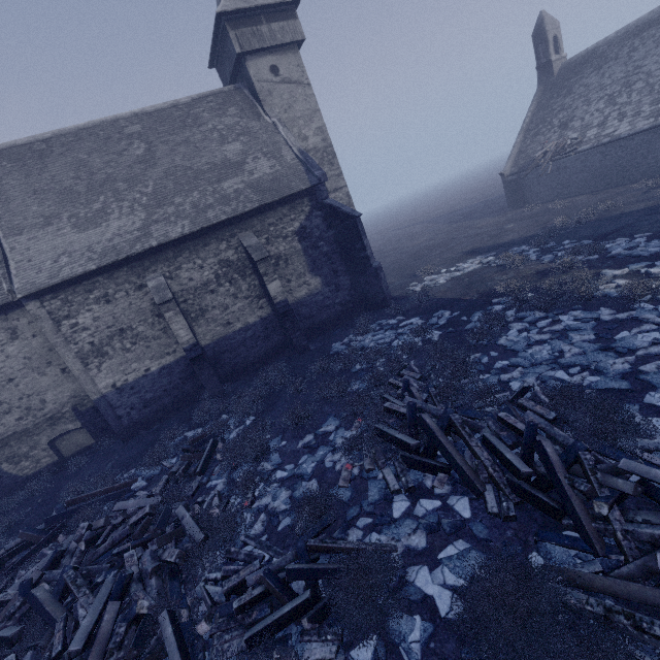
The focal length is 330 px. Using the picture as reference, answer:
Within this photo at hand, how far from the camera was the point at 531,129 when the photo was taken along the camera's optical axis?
2675cm

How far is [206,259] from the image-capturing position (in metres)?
14.6

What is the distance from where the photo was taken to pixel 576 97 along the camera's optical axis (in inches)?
942

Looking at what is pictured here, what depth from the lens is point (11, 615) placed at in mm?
6543

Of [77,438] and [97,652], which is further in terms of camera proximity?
[77,438]

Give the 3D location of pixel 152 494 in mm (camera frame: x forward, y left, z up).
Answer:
(9062, 4885, -4517)

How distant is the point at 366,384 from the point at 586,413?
572 cm

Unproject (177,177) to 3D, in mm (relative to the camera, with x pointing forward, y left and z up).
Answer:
(15000, 6914, 6914)

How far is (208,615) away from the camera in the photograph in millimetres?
5363

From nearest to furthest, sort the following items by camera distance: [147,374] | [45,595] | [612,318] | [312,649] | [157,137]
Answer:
[312,649], [45,595], [612,318], [147,374], [157,137]

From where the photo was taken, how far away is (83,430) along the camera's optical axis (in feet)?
47.9

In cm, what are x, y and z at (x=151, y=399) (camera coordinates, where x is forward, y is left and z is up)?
(1448, 785, -305)

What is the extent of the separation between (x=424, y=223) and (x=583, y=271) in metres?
36.5

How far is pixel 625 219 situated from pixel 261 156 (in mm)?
17310

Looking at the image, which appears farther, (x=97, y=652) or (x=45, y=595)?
(x=45, y=595)

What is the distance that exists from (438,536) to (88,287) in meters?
14.6

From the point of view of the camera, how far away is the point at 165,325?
14.3 m

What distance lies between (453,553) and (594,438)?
314 cm

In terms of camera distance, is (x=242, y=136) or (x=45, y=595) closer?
(x=45, y=595)

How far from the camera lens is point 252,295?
15586 mm

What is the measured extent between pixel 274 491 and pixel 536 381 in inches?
257

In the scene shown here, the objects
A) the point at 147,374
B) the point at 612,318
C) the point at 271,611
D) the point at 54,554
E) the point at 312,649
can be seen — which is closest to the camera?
the point at 312,649

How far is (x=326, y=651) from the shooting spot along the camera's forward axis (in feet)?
14.1
